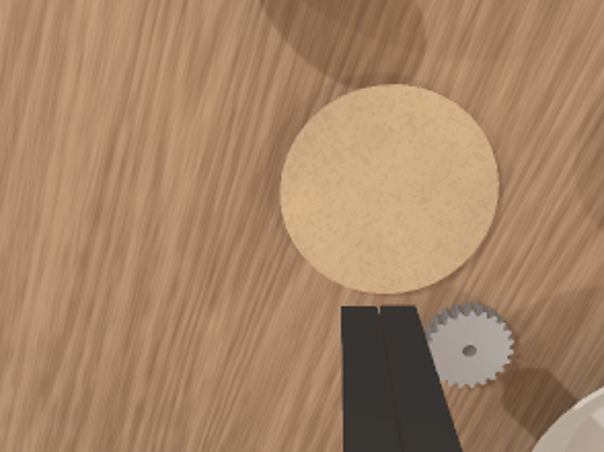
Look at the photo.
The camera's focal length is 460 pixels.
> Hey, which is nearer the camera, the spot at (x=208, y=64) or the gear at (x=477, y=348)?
I'd say the spot at (x=208, y=64).
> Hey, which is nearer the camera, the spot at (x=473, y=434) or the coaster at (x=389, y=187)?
I'd say the coaster at (x=389, y=187).
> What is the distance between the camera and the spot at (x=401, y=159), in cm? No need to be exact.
Maybe 19 cm.
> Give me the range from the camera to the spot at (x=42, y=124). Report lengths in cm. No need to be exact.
20 cm or so.
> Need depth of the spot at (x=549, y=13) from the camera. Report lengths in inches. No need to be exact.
Close to 7 in.
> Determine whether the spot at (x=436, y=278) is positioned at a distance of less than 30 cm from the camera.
yes
